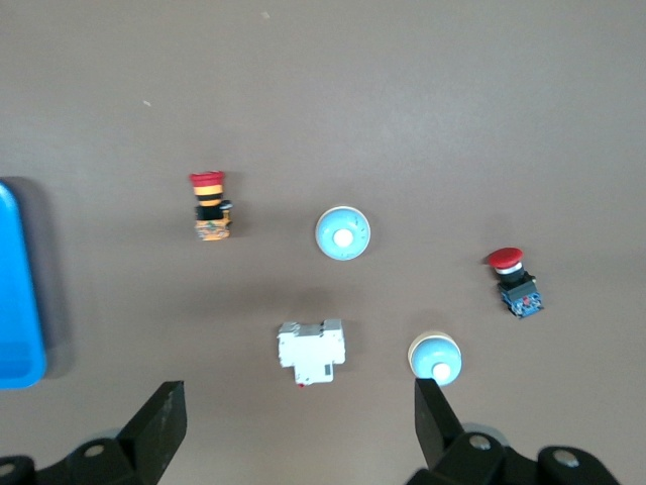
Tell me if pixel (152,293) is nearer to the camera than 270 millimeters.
no
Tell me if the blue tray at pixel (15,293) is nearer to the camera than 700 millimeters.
yes
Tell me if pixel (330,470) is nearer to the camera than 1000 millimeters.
yes
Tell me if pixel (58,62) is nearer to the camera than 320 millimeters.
no
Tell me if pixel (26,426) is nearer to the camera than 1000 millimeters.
yes
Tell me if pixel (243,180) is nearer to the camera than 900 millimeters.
yes
